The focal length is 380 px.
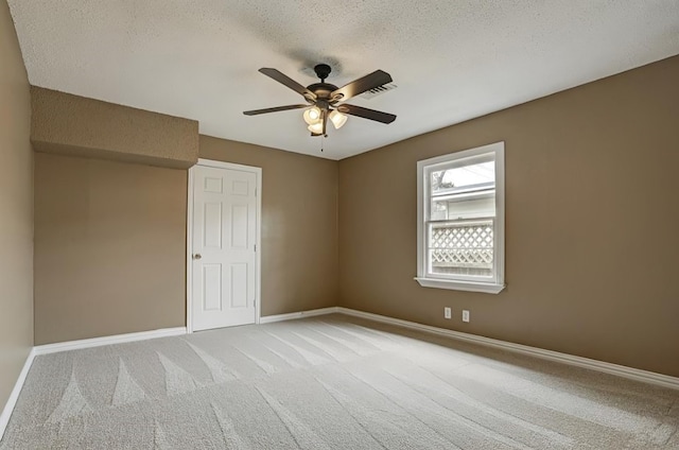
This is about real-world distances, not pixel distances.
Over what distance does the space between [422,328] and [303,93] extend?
3.27 metres

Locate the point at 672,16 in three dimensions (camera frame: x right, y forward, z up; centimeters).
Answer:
(209, 241, 131)

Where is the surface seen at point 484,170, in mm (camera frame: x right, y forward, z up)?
(1605, 4250, 605)

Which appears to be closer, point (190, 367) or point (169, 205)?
point (190, 367)

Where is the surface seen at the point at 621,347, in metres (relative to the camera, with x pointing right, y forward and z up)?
(2.31, 3.15, -1.01)

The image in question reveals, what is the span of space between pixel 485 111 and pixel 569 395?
2.78 m

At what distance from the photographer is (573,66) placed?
10.1ft

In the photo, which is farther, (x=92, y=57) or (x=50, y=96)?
(x=50, y=96)

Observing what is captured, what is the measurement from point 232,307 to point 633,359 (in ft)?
14.1

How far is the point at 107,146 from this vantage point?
379cm

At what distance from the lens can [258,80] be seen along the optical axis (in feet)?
10.9

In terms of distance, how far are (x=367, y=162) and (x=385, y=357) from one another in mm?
2985

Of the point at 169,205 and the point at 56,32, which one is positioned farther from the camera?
the point at 169,205

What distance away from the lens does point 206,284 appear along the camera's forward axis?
4.88 m

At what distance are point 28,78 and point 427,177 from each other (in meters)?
4.12

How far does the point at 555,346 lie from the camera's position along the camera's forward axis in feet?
11.7

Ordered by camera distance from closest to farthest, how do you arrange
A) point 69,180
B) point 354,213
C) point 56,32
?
point 56,32 → point 69,180 → point 354,213

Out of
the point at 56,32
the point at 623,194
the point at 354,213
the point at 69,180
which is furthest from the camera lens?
the point at 354,213

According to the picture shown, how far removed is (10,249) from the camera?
2512mm

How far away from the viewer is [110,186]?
4227 mm

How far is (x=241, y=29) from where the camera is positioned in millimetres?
2555

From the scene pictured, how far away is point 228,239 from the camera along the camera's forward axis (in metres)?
5.11

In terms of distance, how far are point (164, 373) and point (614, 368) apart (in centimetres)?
375
